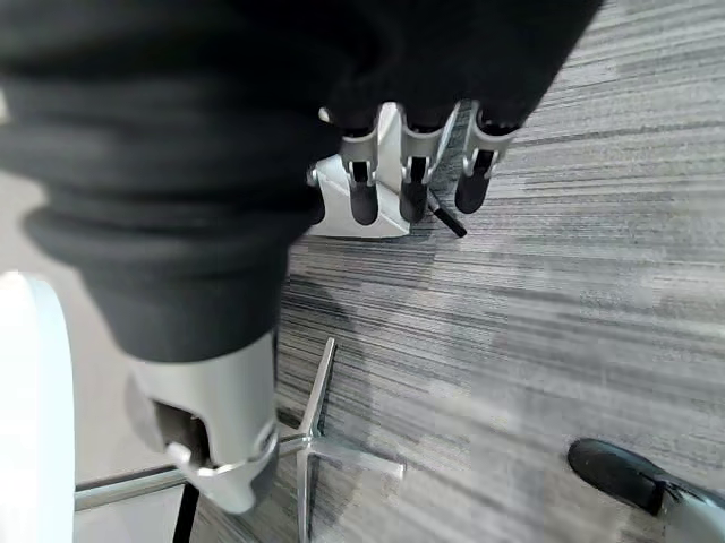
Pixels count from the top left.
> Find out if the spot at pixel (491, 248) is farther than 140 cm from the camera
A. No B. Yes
A
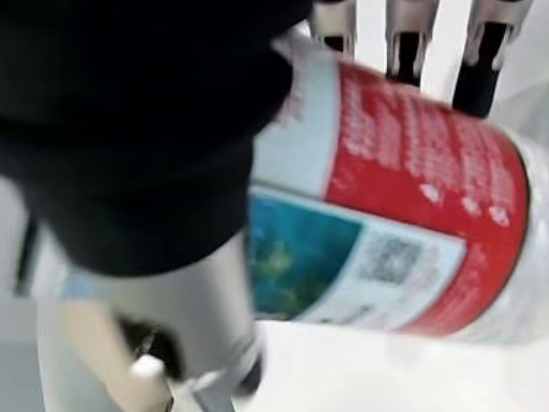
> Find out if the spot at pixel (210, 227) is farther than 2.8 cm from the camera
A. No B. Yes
B
